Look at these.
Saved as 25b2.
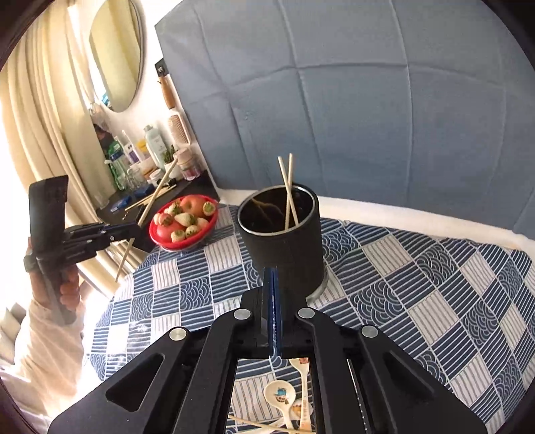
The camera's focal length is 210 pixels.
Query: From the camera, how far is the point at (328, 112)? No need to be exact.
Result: 13 in
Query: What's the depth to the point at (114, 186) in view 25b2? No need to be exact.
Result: 35 in
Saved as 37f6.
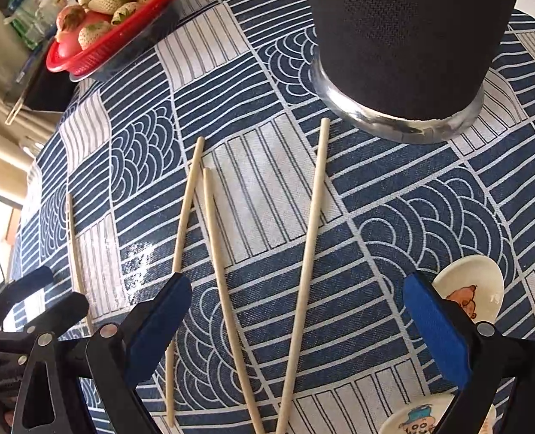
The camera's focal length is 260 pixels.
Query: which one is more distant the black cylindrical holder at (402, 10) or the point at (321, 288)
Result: the point at (321, 288)
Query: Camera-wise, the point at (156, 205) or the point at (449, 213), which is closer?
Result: the point at (449, 213)
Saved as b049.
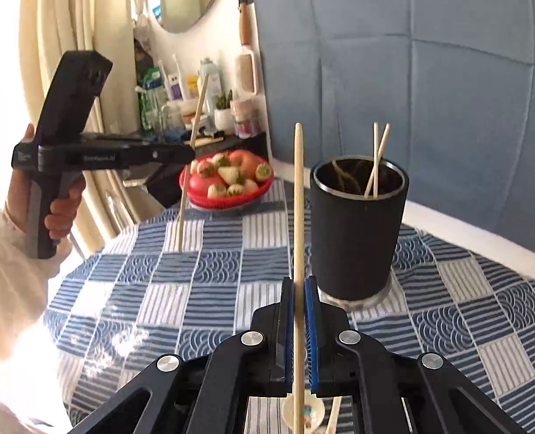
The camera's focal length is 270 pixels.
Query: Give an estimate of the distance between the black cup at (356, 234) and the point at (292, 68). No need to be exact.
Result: 18 in
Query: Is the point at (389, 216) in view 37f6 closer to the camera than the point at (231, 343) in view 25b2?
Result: no
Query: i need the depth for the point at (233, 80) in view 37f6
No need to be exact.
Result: 7 in
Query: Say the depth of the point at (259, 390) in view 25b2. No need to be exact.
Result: 9 in
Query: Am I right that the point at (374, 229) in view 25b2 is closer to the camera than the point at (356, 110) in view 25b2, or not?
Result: no
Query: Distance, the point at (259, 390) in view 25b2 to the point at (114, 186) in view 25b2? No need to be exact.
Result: 45 in
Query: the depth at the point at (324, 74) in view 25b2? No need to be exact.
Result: 12 in
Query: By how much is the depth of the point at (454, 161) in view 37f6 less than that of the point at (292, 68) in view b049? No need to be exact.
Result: 17 in
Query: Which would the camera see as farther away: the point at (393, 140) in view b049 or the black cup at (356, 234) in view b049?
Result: the point at (393, 140) in view b049
